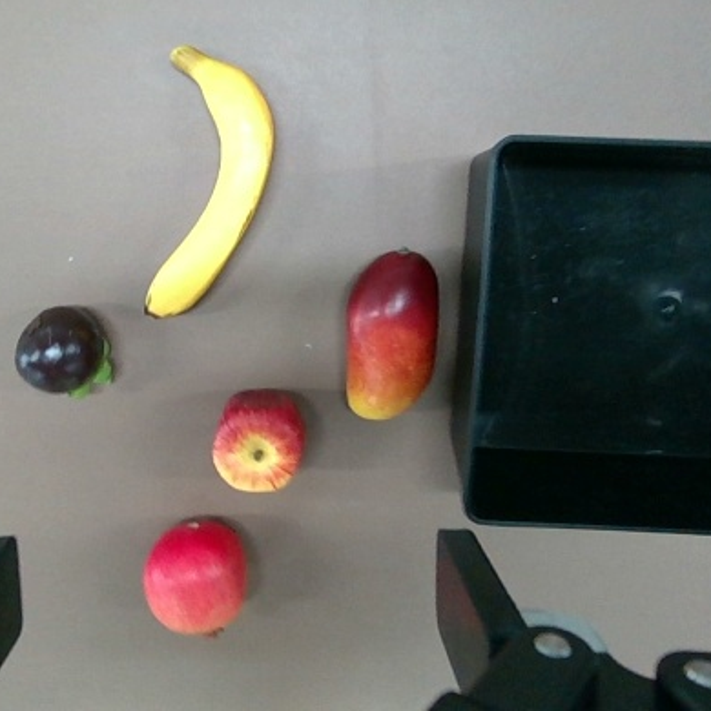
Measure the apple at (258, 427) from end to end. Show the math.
Real size ~ 7.0 cm
Endpoints: (258, 391), (258, 493)
Size in pixels = 493 - 391 = 102 px
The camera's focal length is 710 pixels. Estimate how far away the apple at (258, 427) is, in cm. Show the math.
Distance from the camera = focal length * real size / size in pixels = 710 * 7.0 / 102 = 48.7 cm
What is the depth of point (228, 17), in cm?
49.1
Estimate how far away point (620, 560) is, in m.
0.549
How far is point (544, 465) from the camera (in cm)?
52.1
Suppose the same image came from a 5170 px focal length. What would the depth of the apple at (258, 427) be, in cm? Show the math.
Distance from the camera = focal length * real size / size in pixels = 5170 * 7.0 / 102 = 354.8 cm
